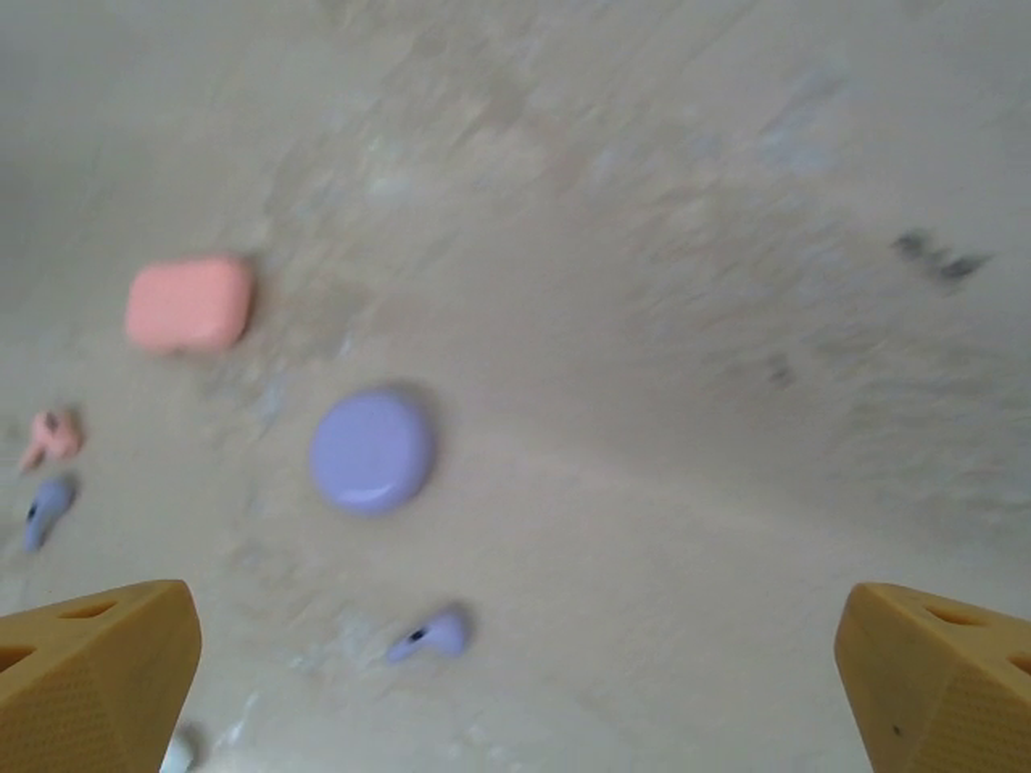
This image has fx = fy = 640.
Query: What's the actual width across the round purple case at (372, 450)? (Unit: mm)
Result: ~50 millimetres
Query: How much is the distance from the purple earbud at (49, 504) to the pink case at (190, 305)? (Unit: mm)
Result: ~111 millimetres
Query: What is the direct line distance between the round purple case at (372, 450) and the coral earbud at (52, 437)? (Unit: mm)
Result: ~166 millimetres
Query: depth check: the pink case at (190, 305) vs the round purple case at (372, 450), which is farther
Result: the pink case
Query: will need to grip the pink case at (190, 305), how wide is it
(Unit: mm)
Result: ~60 millimetres
